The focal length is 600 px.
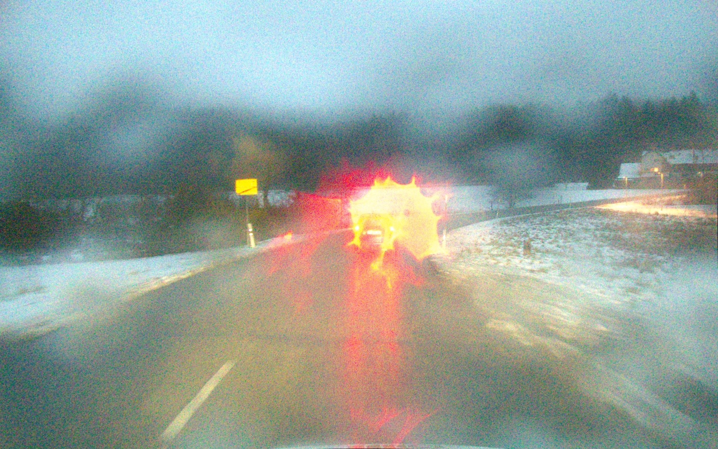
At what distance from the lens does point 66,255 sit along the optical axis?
109 ft

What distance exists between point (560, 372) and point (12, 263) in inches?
1309

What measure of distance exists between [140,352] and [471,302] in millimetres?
6630

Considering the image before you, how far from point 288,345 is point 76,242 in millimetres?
30130

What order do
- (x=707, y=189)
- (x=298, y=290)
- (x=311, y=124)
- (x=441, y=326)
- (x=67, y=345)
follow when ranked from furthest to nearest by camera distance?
(x=311, y=124)
(x=707, y=189)
(x=298, y=290)
(x=441, y=326)
(x=67, y=345)

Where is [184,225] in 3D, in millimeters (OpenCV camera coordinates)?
(-10875, 268, 36356)

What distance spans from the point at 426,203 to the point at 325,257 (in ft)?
17.3

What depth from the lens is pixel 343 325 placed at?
8.66m

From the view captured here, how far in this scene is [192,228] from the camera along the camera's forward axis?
121ft

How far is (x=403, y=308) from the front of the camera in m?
10.2

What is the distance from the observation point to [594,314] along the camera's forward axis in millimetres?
10049

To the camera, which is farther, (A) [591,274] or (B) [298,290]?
(A) [591,274]

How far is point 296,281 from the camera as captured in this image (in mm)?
13757

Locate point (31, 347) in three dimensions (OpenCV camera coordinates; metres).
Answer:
(-4.07, 1.47, 7.37)

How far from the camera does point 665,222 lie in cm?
2205

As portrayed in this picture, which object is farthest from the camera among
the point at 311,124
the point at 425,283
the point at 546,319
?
the point at 311,124

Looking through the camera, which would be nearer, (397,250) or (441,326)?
(441,326)

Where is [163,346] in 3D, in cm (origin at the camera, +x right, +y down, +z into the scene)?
(-238, 141, 713)

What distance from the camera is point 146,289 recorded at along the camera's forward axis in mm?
11670

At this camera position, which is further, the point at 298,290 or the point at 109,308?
the point at 298,290

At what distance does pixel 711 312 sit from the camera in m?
9.80

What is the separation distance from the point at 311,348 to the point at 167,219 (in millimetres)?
30622

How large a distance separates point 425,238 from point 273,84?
8.51m
